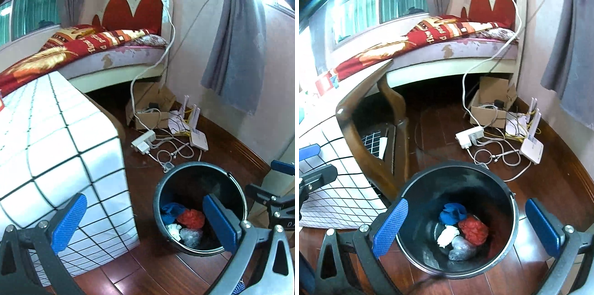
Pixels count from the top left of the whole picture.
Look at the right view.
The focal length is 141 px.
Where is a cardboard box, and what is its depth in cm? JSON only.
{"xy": [492, 108], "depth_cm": 76.3}
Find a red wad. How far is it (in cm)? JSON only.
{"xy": [474, 230], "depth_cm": 38.8}
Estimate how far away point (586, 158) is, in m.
0.470
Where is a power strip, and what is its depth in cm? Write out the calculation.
Position in the image: (469, 136)
Opposite edges: (458, 142), (483, 132)
Size in pixels = √((483 − 458)² + (142 − 132)²) = 27 px
Physical size ≈ 13.3 cm
Depth = focal length × physical size / size in pixels = 141 × 13.3 / 27 = 69.5 cm
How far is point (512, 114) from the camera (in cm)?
79.1
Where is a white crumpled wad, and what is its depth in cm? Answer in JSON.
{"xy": [447, 236], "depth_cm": 39.0}
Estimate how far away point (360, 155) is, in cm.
20.0
